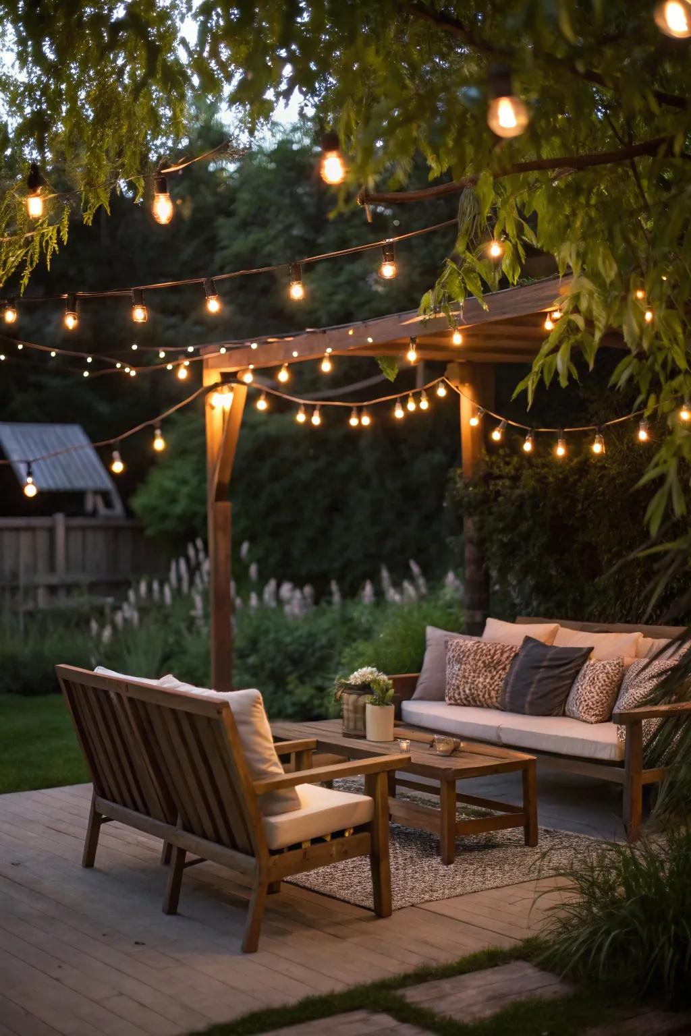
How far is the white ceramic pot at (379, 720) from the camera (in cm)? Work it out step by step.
Opposite edges: (379, 705), (379, 742)
Physical span ≈ 18.1 cm
Apparent span = 742 − 705 = 37 px
Focal length ≈ 1290 px
Distance = focal length × physical span ÷ apparent span = 1290 × 18.1 ÷ 37 = 631.1 cm
